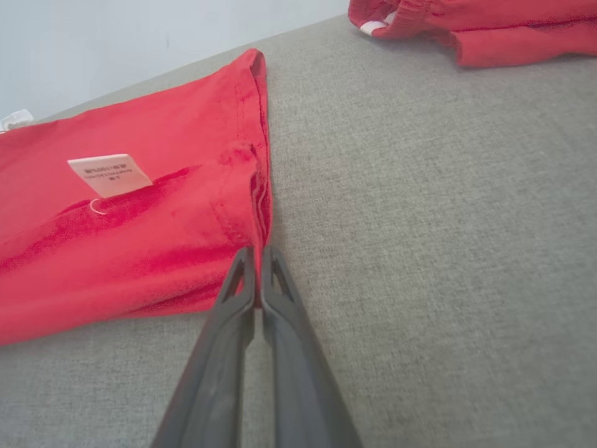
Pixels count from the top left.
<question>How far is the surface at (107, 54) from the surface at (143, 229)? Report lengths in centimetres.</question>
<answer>51.3</answer>
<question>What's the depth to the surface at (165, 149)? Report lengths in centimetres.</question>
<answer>21.2</answer>
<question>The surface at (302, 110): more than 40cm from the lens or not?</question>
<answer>no</answer>
